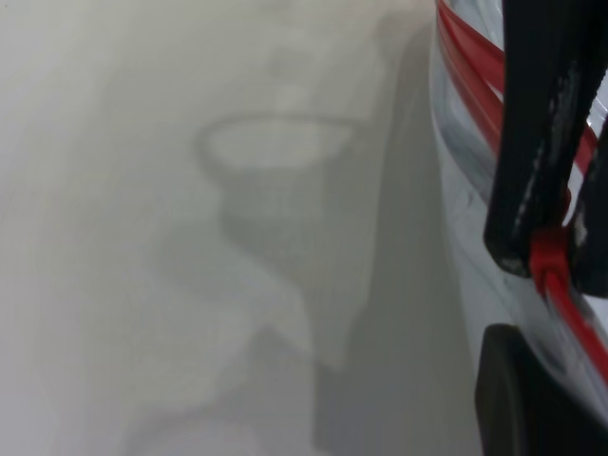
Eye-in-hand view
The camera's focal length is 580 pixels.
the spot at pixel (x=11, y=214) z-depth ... 9 inches
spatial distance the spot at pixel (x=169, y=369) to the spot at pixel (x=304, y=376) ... 2 inches
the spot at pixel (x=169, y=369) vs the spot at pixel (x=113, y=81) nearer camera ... the spot at pixel (x=169, y=369)
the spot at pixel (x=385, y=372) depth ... 8 inches
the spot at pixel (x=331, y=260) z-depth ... 9 inches
